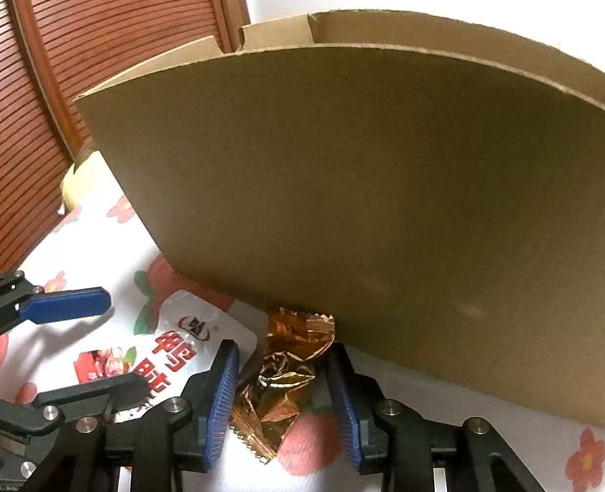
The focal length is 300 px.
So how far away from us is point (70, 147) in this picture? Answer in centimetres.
56.4 cm

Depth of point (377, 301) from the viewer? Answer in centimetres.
9.5 cm

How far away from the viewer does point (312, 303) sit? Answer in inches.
4.7 in

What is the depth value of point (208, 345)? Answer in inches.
5.0 in

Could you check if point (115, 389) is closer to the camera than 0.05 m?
nope

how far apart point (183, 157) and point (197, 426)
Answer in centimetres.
8.1 cm

